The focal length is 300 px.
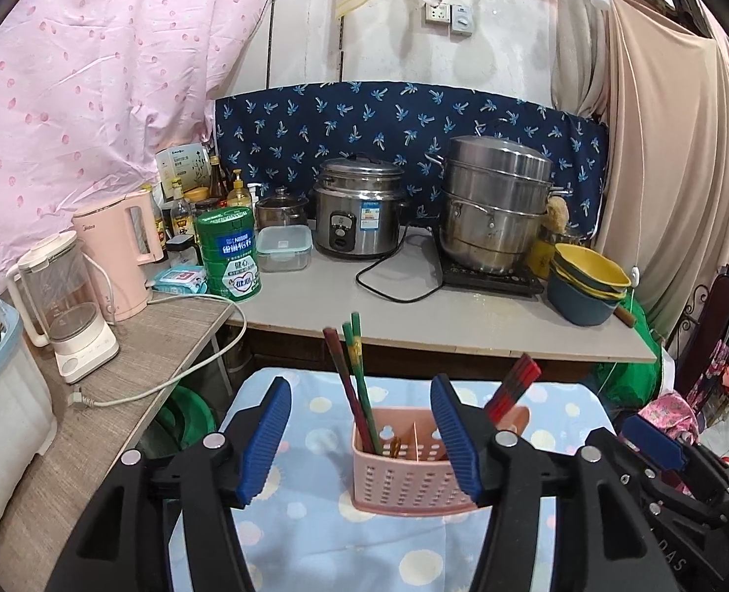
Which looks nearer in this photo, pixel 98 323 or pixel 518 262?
pixel 98 323

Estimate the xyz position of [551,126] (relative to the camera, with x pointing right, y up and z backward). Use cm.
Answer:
(65.3, 58.9, -78.5)

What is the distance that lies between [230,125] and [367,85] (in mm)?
526

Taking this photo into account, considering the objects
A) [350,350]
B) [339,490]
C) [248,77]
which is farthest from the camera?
[248,77]

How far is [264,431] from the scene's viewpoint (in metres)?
0.08

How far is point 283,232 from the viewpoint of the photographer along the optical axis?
0.83m

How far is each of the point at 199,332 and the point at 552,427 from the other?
64.3 cm

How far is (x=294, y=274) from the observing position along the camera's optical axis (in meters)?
0.75

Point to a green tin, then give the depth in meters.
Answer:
(230, 252), 0.570 meters

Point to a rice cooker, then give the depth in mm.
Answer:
(359, 213), 750 mm

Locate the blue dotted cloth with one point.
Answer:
[309, 548]

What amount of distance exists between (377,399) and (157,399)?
0.35 metres

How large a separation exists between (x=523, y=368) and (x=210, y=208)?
2.933ft

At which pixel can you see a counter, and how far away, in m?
[457,316], 0.634 m

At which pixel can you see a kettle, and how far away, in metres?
(117, 257), 0.450 metres

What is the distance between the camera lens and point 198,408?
1.994ft

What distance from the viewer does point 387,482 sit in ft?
0.86

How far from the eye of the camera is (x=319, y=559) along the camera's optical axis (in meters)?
0.25

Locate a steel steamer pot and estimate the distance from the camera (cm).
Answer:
(497, 203), 61.7 cm

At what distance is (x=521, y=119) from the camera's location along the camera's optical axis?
2.612ft

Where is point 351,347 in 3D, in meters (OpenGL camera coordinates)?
(-0.011, -0.046, -0.268)

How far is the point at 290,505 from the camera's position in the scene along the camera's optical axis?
1.010 feet

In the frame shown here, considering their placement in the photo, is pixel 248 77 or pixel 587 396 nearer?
pixel 587 396
